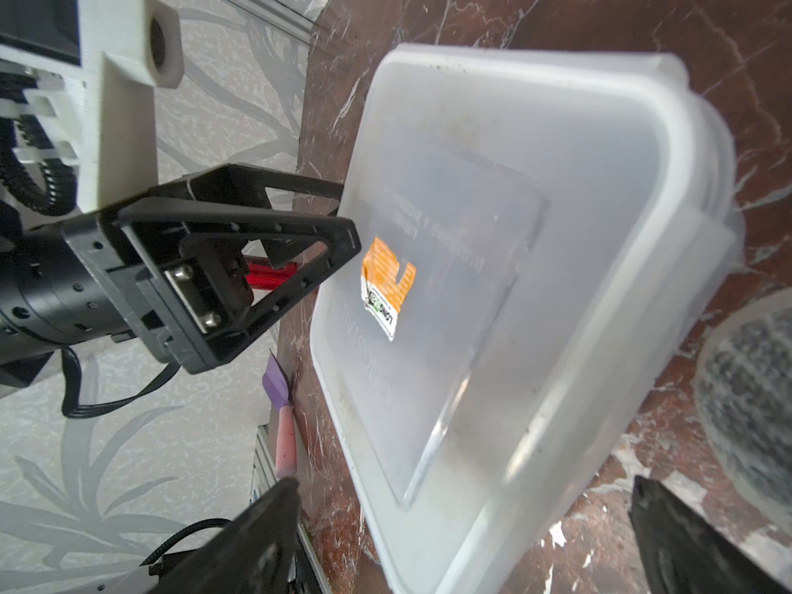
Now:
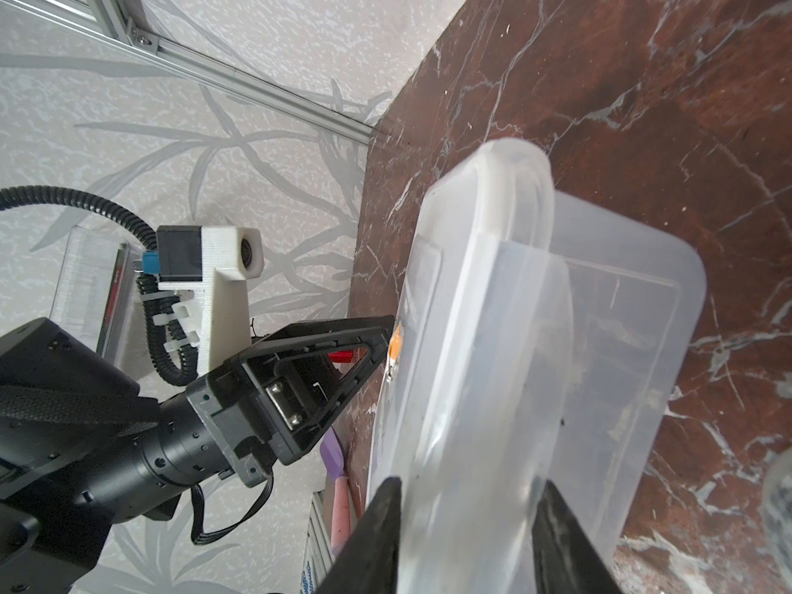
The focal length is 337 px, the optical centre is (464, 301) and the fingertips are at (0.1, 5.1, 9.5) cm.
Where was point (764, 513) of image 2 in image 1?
[698, 381]
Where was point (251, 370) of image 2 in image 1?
[139, 241]
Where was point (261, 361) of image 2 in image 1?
[159, 229]
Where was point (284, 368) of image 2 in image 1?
[196, 246]
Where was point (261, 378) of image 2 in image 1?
[157, 255]
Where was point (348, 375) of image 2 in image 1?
[294, 276]
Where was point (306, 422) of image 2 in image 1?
[227, 325]
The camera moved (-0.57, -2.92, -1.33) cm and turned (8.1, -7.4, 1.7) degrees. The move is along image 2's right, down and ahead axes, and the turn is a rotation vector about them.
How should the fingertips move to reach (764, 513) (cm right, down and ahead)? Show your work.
Match in image 1: (698, 381)
Lens distortion: small, but non-square pixels can throw off triangulation
Depth ≈ 11.6 cm
Right of the camera ≈ 10.4 cm
Down from the camera ≈ 6.8 cm
Offset = (right, down, depth) - fingertips = (10.4, 6.8, 11.6) - (0.1, 5.1, 9.5) = (10.3, 1.7, 2.1) cm
Would closing now pinch that exact spot? no
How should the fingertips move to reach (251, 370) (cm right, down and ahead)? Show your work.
Match in image 1: (139, 241)
Lens distortion: small, but non-square pixels can throw off triangulation
Depth ≈ 18.7 cm
Right of the camera ≈ -11.9 cm
Down from the camera ≈ 3.6 cm
Offset = (right, down, depth) - fingertips = (-11.9, 3.6, 18.7) - (0.1, 5.1, 9.5) = (-12.0, -1.5, 9.2) cm
Would closing now pinch that exact spot? no
